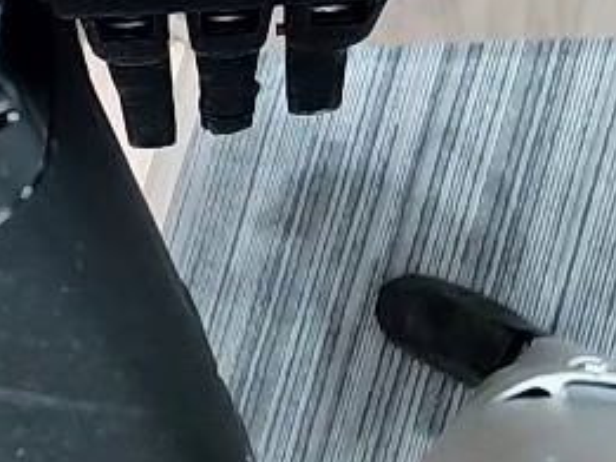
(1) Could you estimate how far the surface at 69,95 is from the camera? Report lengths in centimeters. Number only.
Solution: 6.7
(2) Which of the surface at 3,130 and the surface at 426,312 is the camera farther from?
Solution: surface at 426,312
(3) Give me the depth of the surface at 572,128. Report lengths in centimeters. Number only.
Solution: 62.7
